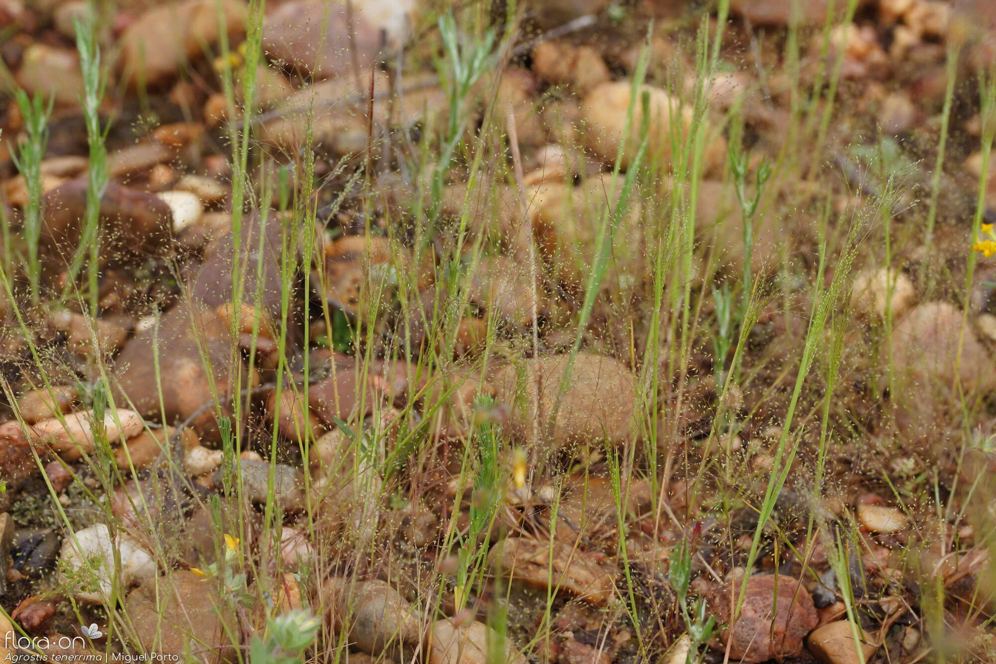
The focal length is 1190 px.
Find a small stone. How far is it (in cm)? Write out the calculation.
Position in the image: (572, 402)
Opposite edges: (496, 393), (635, 403)
Apparent size = √((635 - 496)² + (403 - 393)²) = 139 px
Real size ≈ 4.5 cm
Distance = focal length × real size / apparent size = 1190 × 4.5 / 139 = 38.5 cm
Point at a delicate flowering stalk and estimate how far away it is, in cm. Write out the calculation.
Position in the image: (33, 175)
Opposite edges: (33, 97), (33, 300)
Apparent size = 300 - 97 = 203 px
Real size ≈ 7.7 cm
Distance = focal length × real size / apparent size = 1190 × 7.7 / 203 = 45.1 cm
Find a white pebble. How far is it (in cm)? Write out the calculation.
Position in the image: (100, 563)
Opposite edges: (62, 563), (155, 565)
Apparent size = √((155 - 62)² + (565 - 563)²) = 93 px
Real size ≈ 3.1 cm
Distance = focal length × real size / apparent size = 1190 × 3.1 / 93 = 39.7 cm
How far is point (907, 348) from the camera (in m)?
0.466
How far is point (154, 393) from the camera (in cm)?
44.8
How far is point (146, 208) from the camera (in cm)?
50.0
